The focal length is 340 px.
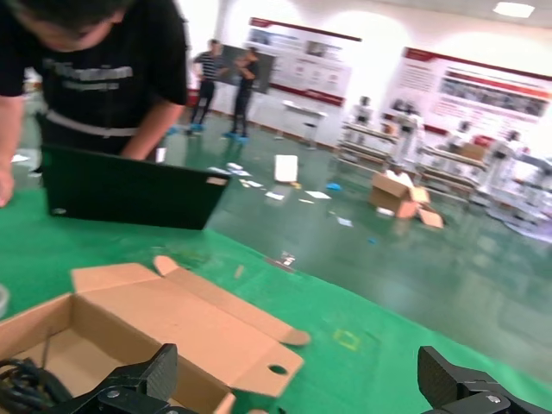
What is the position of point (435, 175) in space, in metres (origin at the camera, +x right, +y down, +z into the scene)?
(2.332, -0.498, 4.963)

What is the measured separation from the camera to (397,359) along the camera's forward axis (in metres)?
0.549

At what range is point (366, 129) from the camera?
204.74 inches

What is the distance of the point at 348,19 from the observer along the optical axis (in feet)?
16.434

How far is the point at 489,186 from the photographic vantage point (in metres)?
4.780

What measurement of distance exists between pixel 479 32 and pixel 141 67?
5237mm

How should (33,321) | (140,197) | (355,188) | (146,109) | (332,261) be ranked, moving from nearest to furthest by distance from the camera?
(33,321) < (140,197) < (146,109) < (332,261) < (355,188)

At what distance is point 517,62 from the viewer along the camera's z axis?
4.432 meters

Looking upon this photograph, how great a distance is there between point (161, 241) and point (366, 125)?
499.6 cm

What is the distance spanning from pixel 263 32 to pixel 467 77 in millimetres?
3159

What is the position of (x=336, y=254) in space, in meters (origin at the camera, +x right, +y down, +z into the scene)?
(0.485, 0.368, 2.785)

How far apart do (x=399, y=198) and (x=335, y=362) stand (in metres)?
3.743

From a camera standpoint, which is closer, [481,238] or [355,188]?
[481,238]

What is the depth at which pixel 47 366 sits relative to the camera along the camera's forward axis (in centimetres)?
37.3

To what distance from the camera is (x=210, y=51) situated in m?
5.083

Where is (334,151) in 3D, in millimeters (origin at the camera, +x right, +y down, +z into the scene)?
(931, -956, 5592)

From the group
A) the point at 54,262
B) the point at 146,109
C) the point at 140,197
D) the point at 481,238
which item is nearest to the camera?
the point at 54,262

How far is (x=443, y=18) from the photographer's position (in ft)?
15.094

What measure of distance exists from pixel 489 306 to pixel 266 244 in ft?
5.868

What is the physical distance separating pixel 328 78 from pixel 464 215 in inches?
113.35

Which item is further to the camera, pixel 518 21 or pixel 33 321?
pixel 518 21

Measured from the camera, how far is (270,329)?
21.00 inches
